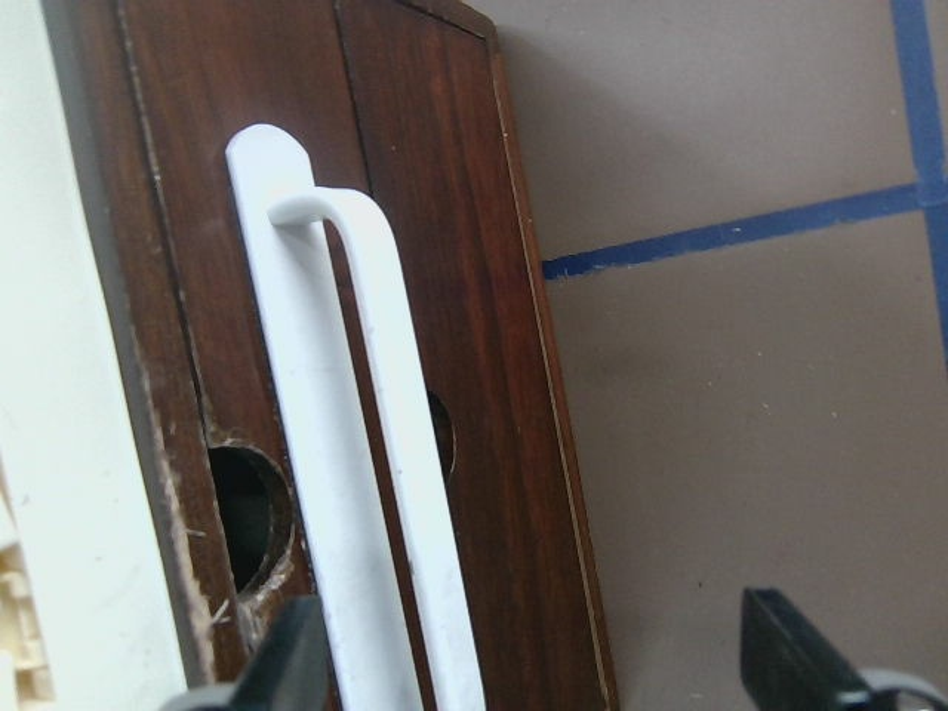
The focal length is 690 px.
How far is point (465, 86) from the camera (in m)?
0.291
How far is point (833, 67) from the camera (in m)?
0.253
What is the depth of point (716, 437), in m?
0.295
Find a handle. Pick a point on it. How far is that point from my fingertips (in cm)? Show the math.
Where the fingertips would meet: pixel (528, 605), depth ≈ 16.0 cm
Handle: pixel (291, 267), depth ≈ 18.8 cm
Ahead = object depth − fingertip depth = 18.8 − 16.0 = 2.8 cm
Right of the fingertips ≈ -6.3 cm
Down from the fingertips ≈ -8.3 cm
Total distance = √(ahead² + right² + down²) = √(2.8² + (-6.3)² + (-8.3)²) = 10.8 cm
